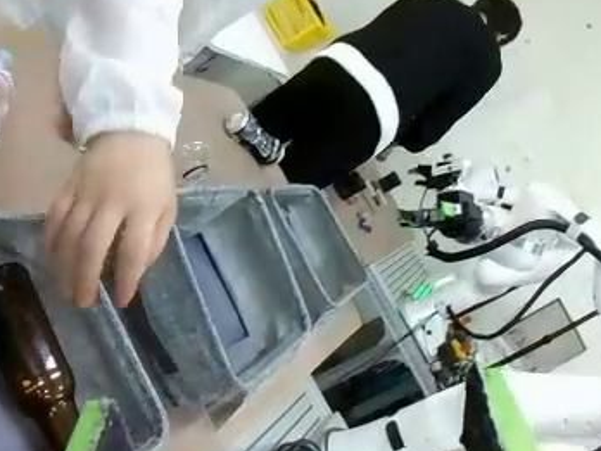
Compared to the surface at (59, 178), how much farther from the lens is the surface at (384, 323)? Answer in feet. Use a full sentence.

The additional distance from the camera to the surface at (384, 323), beyond the surface at (59, 178), is 5.1 feet.

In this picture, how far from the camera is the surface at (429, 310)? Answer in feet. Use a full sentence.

In camera coordinates, the surface at (429, 310) has a depth of 7.4 feet.

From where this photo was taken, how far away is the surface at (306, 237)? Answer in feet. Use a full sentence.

As far as I can tell, the surface at (306, 237) is 4.1 feet from the camera.

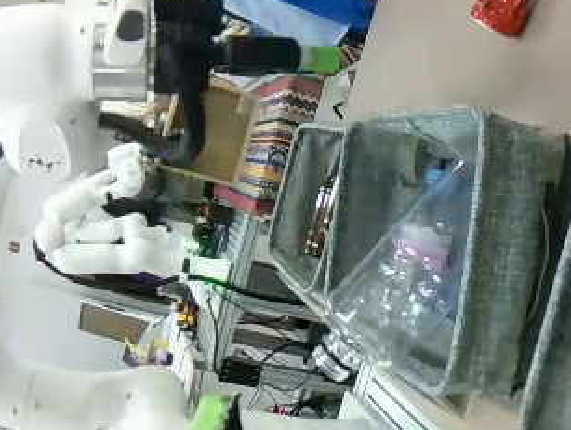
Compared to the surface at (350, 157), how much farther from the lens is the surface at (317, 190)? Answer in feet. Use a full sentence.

The additional distance from the camera to the surface at (317, 190), beyond the surface at (350, 157), is 1.2 feet.

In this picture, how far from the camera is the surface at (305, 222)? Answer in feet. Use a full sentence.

In camera coordinates, the surface at (305, 222) has a depth of 3.6 feet.

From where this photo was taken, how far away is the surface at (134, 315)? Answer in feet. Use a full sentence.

As far as I can tell, the surface at (134, 315) is 11.1 feet from the camera.

